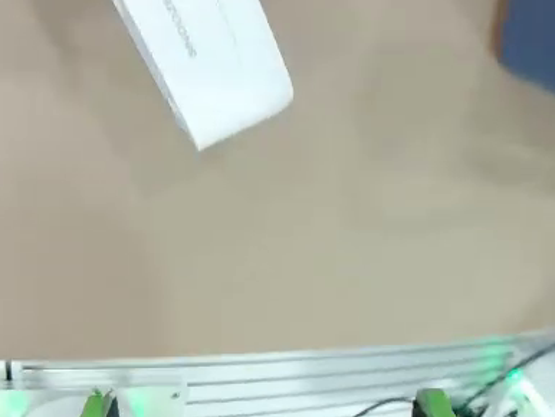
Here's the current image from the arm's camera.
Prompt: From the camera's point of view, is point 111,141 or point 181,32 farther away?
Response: point 111,141

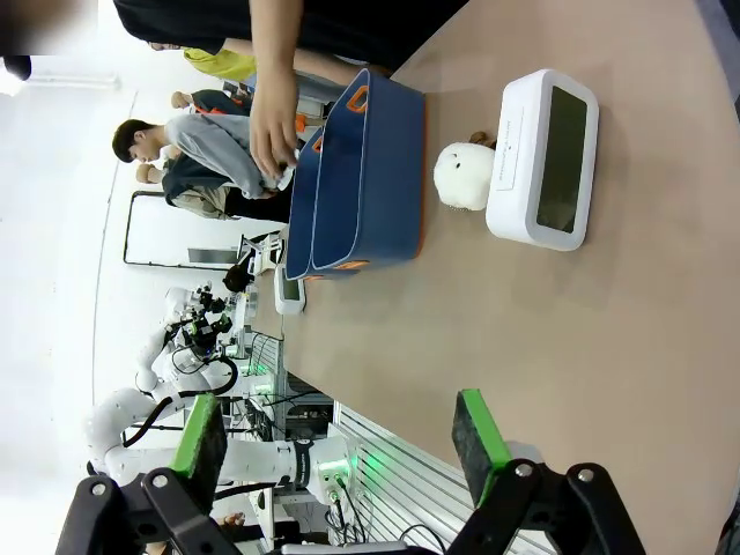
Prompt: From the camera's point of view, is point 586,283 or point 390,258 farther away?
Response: point 390,258

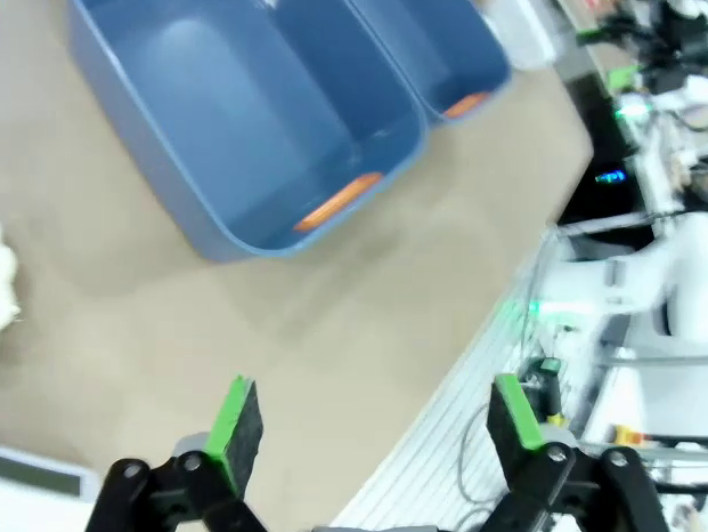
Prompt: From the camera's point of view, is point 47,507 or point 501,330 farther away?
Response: point 501,330

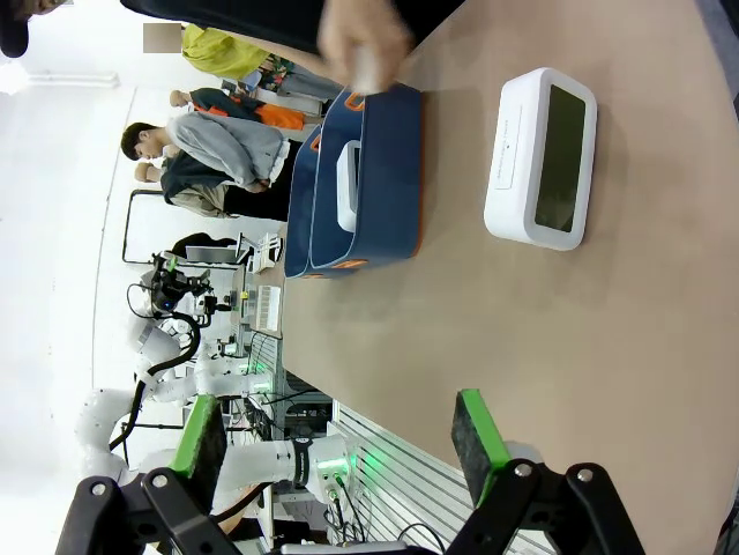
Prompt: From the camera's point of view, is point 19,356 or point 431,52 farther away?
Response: point 19,356

